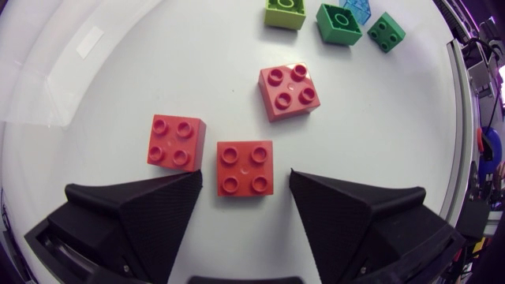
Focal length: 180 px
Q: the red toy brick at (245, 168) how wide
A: 3.1 centimeters
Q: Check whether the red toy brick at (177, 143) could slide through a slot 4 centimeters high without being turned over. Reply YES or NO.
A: YES
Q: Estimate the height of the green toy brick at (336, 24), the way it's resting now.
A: 2.3 centimeters
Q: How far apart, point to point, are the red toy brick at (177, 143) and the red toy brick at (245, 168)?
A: 4.3 centimeters
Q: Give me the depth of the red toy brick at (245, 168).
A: 9.9 centimeters
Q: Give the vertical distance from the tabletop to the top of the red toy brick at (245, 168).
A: 1.9 centimeters
